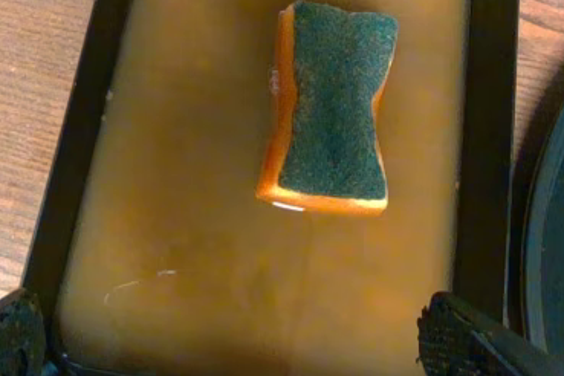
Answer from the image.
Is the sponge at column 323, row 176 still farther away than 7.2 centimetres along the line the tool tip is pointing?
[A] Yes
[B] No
[A] Yes
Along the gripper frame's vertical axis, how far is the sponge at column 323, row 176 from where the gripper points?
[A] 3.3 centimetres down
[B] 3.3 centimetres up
[A] 3.3 centimetres down
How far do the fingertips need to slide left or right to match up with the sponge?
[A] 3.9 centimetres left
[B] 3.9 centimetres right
[B] 3.9 centimetres right
